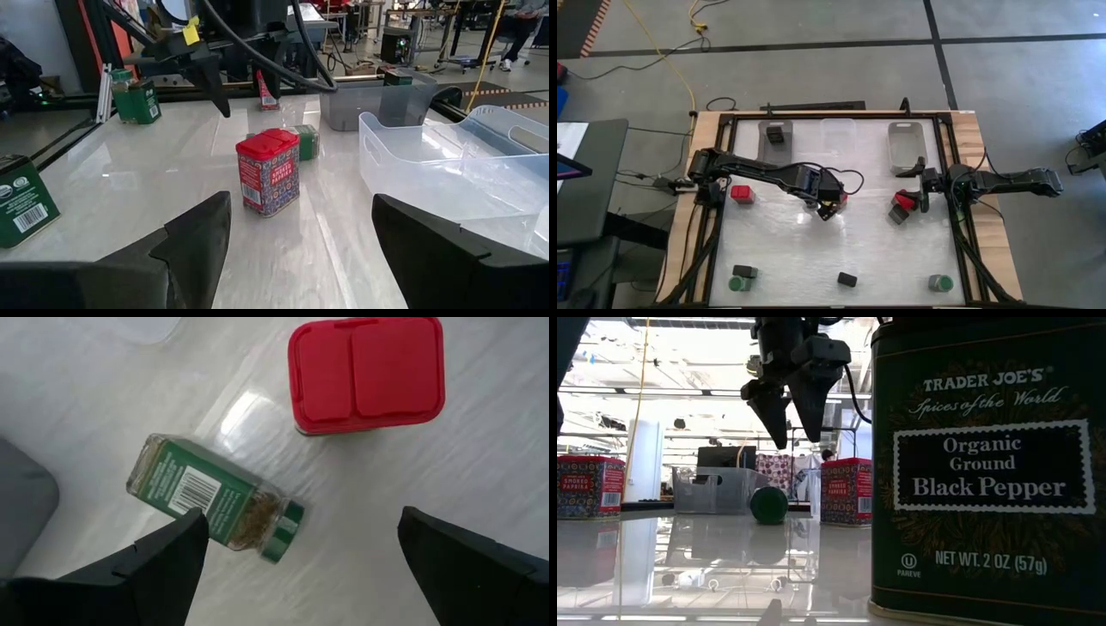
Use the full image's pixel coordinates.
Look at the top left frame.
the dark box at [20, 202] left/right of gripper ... left
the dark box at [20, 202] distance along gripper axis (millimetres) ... 154
